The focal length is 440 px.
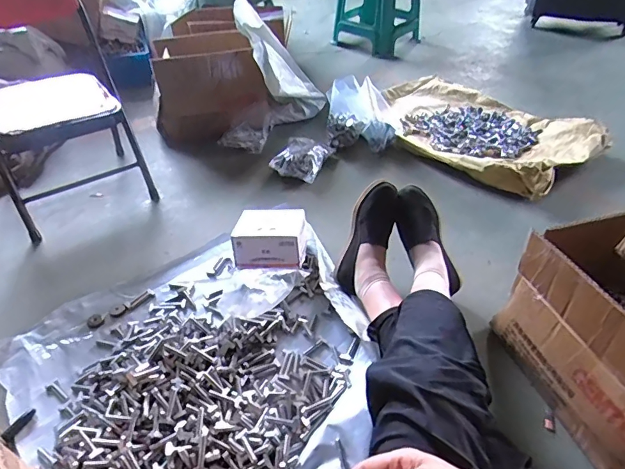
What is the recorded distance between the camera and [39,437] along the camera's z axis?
725mm

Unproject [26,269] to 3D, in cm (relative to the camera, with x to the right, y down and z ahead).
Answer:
(-67.8, 8.4, 104.0)

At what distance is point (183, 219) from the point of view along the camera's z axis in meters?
1.184

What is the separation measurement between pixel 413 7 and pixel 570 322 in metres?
1.777

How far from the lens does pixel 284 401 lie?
75.0cm

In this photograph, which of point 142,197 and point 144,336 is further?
point 142,197

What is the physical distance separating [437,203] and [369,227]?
1.360 feet

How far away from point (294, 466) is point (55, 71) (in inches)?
64.27

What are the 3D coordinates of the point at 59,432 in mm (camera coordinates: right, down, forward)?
(-417, 325, 722)

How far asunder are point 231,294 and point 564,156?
1143mm

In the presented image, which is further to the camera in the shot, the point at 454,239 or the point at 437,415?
the point at 454,239

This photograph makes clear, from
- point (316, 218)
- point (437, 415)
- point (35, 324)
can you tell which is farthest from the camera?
point (316, 218)

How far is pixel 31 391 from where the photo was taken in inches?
31.07

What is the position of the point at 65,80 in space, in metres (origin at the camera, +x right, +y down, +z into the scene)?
(-0.662, -0.412, 1.177)

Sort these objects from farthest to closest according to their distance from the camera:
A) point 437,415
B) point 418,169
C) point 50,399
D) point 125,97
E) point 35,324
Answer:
point 125,97 → point 418,169 → point 35,324 → point 50,399 → point 437,415

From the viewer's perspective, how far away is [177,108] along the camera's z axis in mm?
1404

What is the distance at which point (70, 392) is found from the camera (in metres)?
0.785

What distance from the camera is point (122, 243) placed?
43.56 inches

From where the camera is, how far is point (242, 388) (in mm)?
776

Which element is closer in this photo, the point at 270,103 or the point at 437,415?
the point at 437,415

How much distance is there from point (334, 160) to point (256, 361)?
75.3 centimetres

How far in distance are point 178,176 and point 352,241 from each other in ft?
2.194

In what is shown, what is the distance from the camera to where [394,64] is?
2048 mm
